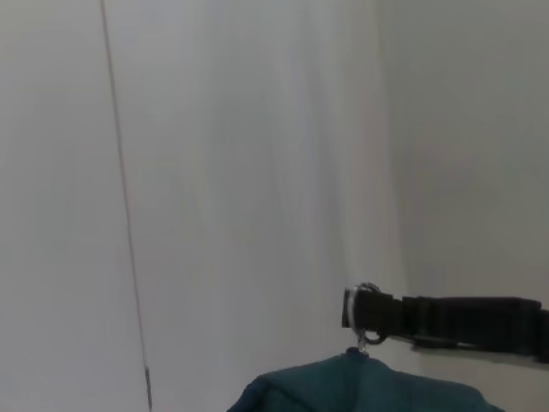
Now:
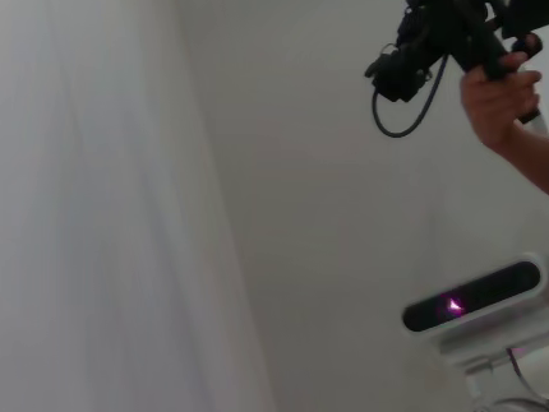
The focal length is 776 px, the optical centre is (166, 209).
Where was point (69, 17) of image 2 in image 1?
out of view
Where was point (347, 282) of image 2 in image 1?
[511, 155]
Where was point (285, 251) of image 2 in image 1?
[446, 116]
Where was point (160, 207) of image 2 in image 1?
[321, 51]
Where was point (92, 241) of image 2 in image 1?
[253, 75]
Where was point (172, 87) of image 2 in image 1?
out of view
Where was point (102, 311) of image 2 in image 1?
[256, 148]
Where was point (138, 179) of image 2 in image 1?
[303, 18]
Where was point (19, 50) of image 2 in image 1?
out of view
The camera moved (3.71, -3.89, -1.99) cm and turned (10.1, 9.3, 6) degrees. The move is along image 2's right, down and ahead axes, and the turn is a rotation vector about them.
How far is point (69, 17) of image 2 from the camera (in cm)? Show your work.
Same point in image 1: out of view, so can't triangulate
Depth ≈ 119.6 cm
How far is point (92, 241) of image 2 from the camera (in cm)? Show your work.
Same point in image 1: (253, 75)
Lens distortion: small
Corrected for the turn = (253, 75) rotated by (-10.1, -9.3, -6) degrees = (119, 212)
Parallax in y = 212 − 241 = -29 px
Pixels from centre = 212 − 209 = 3 px
Depth = (focal length × move down − pixels from centre × move ahead) ÷ parallax = (776 × (-3.89) − 3 × (-1.99)) ÷ (-29) = (-3018.64 − (-5.97)) ÷ (-29) = -3012.67 ÷ (-29) = 103.9 cm
